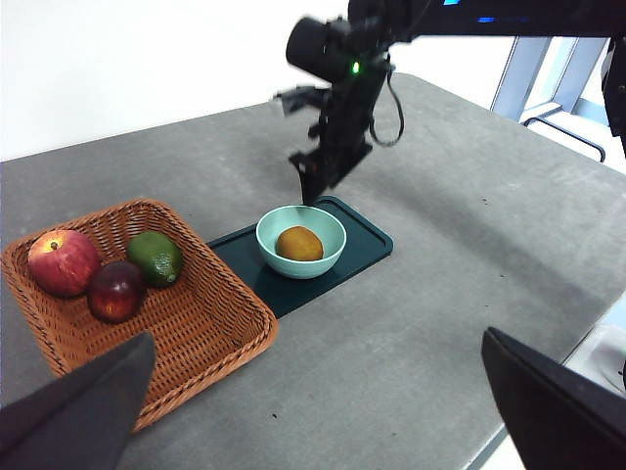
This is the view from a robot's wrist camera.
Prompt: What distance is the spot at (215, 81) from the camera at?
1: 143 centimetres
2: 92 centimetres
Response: 2

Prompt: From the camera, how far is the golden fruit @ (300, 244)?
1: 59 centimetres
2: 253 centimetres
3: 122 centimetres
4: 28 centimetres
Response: 1

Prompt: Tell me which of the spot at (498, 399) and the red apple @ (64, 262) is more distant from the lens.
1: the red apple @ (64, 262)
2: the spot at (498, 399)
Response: 1

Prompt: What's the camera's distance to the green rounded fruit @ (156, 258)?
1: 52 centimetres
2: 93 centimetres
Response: 1

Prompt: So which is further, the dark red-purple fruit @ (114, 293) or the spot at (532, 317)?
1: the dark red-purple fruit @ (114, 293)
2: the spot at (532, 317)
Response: 2

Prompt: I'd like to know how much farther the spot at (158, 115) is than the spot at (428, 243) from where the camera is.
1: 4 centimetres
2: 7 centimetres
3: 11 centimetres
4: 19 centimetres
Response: 4

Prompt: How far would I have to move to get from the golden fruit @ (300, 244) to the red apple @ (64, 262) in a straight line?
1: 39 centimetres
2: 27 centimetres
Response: 2

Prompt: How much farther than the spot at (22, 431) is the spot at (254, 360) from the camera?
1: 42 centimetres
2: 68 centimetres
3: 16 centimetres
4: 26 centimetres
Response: 1

